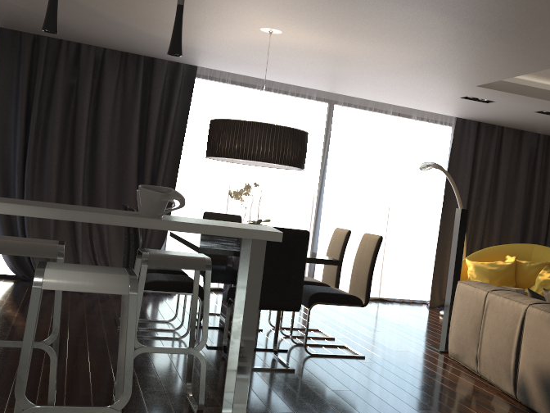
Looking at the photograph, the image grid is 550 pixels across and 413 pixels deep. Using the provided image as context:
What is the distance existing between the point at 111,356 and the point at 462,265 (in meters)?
4.69

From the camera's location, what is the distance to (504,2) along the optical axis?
429 cm

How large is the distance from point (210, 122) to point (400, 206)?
4294 millimetres

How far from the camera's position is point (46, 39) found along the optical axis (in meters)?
7.64

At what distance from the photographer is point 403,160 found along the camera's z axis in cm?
947

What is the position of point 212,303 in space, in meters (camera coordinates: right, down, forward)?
(-0.65, 1.02, 7.63)

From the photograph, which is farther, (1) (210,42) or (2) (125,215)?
(1) (210,42)

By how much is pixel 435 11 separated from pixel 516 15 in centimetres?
52

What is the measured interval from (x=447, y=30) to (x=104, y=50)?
4.18 m

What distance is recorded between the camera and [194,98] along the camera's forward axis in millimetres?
8469

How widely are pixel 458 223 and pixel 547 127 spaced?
3.47m

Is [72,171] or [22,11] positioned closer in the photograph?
[22,11]

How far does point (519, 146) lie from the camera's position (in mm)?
9685

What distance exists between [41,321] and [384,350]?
2.74 m

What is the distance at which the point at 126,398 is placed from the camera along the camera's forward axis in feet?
8.50

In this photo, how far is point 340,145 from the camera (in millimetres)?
9093

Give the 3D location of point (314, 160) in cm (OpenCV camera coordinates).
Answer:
(50, -58, 898)

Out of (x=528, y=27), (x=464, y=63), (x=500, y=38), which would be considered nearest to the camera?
(x=528, y=27)

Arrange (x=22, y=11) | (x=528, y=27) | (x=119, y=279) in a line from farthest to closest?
(x=22, y=11), (x=528, y=27), (x=119, y=279)

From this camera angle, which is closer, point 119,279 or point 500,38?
point 119,279

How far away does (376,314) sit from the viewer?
815cm

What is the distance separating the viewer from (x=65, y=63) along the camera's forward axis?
773 centimetres

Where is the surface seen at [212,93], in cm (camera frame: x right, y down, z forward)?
(-72, -132, 850)
